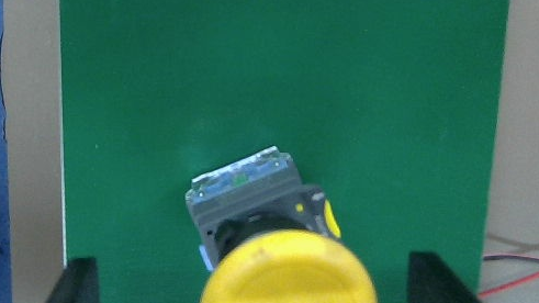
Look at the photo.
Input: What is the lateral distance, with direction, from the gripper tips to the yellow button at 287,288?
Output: right by 0.008 m
